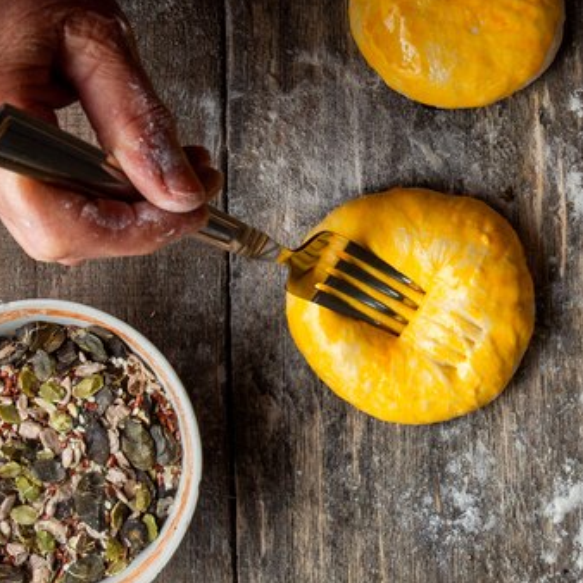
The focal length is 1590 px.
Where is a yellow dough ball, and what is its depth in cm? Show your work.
Pixel: (445, 318)
Edge pixels: (373, 414), (480, 202)
Apparent size = sqrt((480 - 373)^2 + (414 - 202)^2) = 237 px
Actual size: about 9.5 cm
Distance from the camera = focal length * actual size / apparent size = 1590 * 9.5 / 237 = 63.7 cm
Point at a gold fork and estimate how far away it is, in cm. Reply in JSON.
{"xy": [307, 264], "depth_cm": 62.8}
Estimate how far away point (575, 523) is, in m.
0.662
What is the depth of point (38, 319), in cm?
64.4
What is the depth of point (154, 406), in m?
0.642
